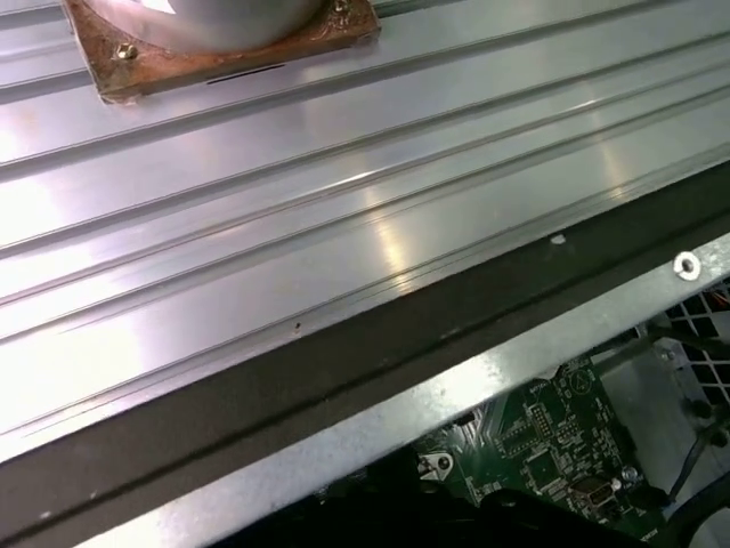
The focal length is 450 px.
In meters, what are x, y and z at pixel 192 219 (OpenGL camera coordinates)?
(-0.088, 0.031, -0.233)

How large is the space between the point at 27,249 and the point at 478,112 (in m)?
0.26

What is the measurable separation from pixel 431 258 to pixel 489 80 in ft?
0.42

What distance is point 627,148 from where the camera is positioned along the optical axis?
0.30m

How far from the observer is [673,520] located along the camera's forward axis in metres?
0.23

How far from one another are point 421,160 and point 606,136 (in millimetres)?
134

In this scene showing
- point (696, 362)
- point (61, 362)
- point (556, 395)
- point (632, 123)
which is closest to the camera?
point (61, 362)

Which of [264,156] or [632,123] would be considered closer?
[264,156]

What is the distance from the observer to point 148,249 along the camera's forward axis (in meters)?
0.23

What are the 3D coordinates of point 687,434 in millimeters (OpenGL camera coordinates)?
(187, -89, -258)

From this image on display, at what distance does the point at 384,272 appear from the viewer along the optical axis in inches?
9.74

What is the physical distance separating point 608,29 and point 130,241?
343 millimetres

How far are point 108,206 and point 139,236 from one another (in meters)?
0.02

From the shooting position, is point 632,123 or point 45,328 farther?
point 632,123

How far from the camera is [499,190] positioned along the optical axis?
27.3cm

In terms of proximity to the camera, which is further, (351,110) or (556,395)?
(351,110)

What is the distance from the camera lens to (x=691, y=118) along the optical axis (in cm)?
31.5

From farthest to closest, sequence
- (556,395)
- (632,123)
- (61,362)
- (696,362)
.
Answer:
(632,123), (696,362), (556,395), (61,362)

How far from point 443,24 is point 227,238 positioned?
19.3cm

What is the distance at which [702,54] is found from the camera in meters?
0.33

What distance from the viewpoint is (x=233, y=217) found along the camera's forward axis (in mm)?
238

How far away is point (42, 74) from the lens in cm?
22.9

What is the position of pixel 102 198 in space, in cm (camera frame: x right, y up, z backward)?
(-13.1, 4.1, -22.5)
